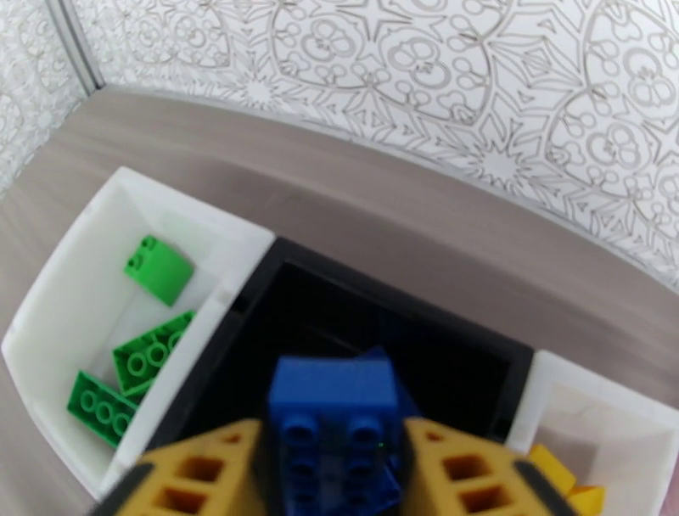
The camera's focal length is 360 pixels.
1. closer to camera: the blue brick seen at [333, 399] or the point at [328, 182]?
blue brick seen at [333, 399]
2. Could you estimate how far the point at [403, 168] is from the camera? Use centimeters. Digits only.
27.4
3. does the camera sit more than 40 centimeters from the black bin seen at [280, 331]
no
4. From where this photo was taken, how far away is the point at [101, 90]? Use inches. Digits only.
15.3
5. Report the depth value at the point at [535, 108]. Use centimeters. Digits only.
20.8
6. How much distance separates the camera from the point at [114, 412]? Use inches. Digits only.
6.4
